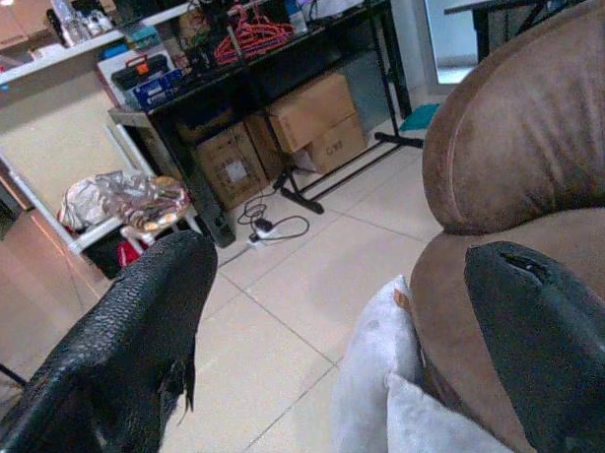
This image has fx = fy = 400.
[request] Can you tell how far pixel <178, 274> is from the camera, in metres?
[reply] 0.078 metres or so.
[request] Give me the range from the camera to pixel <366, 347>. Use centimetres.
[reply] Roughly 74.3 centimetres.
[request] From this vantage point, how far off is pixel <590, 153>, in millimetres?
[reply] Pixel <590, 153> sits about 710 millimetres away.
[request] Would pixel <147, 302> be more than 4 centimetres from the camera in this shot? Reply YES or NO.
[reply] YES
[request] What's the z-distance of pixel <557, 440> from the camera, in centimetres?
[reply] 6.8 centimetres, roughly.
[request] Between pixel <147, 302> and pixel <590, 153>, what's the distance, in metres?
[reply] About 0.856 metres, straight-line.
